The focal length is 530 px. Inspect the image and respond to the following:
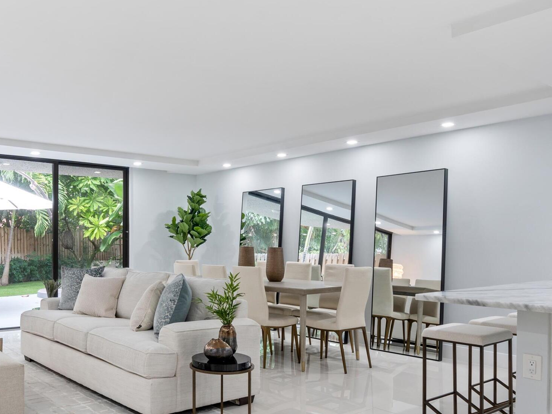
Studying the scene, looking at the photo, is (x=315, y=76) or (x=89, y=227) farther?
(x=89, y=227)

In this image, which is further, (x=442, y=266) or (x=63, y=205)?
(x=63, y=205)

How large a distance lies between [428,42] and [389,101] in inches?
60.6

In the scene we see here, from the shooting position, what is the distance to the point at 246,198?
27.9 ft

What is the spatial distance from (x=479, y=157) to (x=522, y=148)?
0.40 m

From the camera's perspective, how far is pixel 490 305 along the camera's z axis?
2868 mm

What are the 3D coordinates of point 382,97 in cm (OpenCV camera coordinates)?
(92, -98, 526)

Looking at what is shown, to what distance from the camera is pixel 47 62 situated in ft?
12.3

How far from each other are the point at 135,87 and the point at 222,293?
1.90 metres

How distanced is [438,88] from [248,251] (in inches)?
89.5

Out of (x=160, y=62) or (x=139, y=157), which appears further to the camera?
(x=139, y=157)

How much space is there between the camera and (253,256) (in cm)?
583

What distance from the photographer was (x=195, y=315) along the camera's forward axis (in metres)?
4.01

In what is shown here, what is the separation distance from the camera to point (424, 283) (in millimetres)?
6315

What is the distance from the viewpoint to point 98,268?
5176 mm

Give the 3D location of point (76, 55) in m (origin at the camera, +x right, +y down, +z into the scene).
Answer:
(-1.43, -1.09, 3.67)

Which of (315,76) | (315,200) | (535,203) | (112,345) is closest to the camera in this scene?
(112,345)

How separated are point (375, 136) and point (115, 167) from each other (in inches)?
157

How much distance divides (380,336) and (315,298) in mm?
856

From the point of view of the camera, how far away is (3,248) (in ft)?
22.5

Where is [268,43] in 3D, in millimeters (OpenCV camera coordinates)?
(-80, -1088, 3718)

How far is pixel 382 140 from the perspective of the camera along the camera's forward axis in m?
6.80

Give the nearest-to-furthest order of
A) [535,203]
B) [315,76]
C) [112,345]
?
[112,345], [315,76], [535,203]
